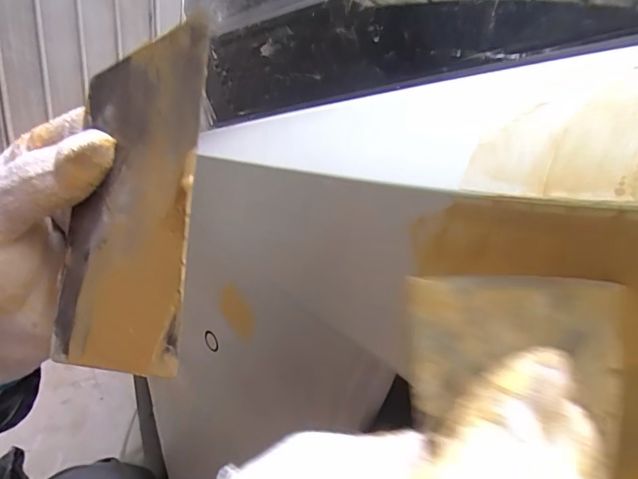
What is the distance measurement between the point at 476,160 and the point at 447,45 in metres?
0.085

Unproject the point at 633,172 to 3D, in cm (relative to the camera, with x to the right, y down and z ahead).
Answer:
(9.8, -2.1, 14.2)

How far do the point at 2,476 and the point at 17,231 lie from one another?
33.2 centimetres

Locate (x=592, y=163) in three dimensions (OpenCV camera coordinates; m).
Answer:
(0.089, -0.025, 0.148)

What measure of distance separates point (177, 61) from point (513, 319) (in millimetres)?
157

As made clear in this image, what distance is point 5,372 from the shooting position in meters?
0.228

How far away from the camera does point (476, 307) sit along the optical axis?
0.428 ft

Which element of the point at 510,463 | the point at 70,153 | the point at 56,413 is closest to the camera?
the point at 510,463

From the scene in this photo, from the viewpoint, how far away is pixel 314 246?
0.807 feet

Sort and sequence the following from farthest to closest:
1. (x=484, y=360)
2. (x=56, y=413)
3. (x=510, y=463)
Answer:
(x=56, y=413), (x=484, y=360), (x=510, y=463)

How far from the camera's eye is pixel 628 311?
5.50 inches

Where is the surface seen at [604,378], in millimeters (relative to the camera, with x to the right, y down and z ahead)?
(92, 45, 146)

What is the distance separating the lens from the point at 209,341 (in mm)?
365

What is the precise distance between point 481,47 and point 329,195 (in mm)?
102

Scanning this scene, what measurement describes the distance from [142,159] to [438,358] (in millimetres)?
140

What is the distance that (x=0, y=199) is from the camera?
17.9 cm

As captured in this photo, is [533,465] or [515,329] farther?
[515,329]

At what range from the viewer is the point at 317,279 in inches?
9.69

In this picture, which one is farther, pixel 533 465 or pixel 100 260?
pixel 100 260

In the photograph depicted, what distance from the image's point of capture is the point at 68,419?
1028 millimetres

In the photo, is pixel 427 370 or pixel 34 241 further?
pixel 34 241

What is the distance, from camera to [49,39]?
7.861ft

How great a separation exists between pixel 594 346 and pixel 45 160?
21.2 centimetres
